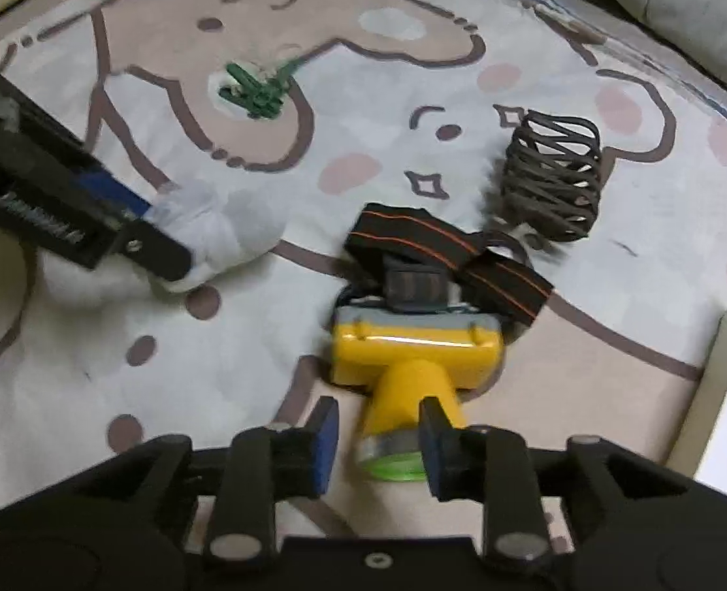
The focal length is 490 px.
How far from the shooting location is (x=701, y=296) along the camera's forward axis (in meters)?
0.28

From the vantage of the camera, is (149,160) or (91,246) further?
(149,160)

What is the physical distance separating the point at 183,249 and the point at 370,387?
0.353 feet

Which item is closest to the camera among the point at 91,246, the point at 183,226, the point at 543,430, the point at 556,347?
the point at 91,246

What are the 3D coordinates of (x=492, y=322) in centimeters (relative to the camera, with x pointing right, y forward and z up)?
(5.8, 21.6, -1.3)

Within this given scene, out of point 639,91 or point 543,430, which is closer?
point 543,430

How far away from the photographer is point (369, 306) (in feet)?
0.71

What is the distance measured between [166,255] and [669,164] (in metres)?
0.37

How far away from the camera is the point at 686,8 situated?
41.9 cm

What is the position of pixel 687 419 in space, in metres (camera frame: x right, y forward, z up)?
(0.186, 0.229, -0.073)

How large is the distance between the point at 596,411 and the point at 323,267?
0.570 feet

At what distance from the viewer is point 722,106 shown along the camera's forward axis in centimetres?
40.4

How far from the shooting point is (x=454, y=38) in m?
0.40

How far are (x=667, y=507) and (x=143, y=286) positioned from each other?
0.27 metres

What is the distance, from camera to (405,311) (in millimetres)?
214

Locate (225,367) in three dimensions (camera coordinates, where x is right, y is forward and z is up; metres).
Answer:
(-0.071, 0.241, -0.037)

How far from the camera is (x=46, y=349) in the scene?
0.23 meters

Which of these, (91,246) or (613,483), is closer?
(613,483)

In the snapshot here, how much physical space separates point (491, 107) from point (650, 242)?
16.3 cm

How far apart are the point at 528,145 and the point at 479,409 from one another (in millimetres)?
174

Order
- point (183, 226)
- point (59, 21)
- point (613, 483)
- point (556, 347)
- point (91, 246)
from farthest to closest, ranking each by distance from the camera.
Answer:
1. point (59, 21)
2. point (556, 347)
3. point (183, 226)
4. point (91, 246)
5. point (613, 483)

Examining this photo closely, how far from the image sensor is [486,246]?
23.9 cm

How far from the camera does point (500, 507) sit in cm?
6.6
